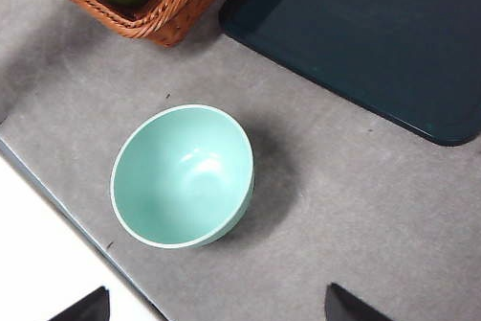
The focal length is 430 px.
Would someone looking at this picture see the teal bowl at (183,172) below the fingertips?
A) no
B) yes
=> A) no
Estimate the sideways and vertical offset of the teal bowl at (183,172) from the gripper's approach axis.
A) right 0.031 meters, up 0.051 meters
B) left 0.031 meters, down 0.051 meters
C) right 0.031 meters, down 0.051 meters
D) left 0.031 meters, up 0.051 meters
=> B) left 0.031 meters, down 0.051 meters
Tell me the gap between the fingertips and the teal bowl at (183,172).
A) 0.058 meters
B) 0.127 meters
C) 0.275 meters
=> C) 0.275 meters
